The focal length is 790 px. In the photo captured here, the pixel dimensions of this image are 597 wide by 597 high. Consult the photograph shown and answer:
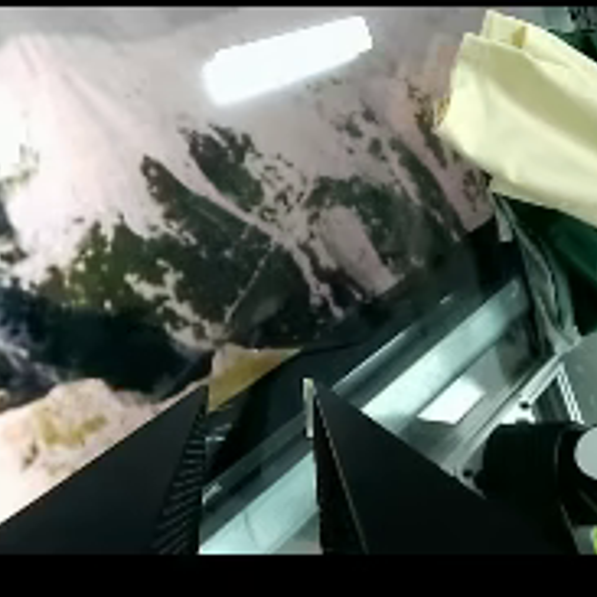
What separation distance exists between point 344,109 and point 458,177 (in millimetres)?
181

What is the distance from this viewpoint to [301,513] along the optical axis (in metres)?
0.59

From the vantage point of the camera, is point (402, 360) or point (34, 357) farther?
point (402, 360)

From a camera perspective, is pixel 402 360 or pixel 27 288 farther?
pixel 402 360

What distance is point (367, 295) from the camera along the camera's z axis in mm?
729

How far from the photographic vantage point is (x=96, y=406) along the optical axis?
1.699ft

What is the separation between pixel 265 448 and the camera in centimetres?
60.1

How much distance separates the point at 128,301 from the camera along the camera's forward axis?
548mm

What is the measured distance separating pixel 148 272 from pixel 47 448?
14.5 centimetres

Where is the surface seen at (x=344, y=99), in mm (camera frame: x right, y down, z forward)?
(43, -190, 748)

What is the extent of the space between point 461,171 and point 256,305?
13.89 inches

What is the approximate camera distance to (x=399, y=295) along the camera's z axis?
0.76m

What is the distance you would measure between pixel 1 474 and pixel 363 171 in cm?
43.9

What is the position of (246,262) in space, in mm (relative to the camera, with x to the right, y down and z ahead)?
(-42, -29, 630)

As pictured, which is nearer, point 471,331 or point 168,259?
point 168,259

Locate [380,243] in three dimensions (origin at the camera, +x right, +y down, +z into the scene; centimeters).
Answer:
(7.8, -5.3, 75.4)

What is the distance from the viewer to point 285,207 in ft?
2.21

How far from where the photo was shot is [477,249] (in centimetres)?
86.1

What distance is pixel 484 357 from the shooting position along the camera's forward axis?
31.99 inches

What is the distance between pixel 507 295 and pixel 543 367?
8.7 centimetres

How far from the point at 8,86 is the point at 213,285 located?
20.6cm
